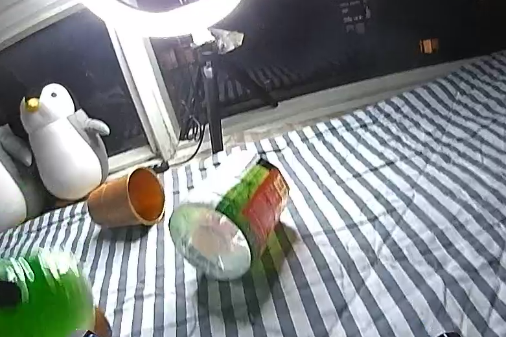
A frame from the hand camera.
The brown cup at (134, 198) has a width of six centimetres.
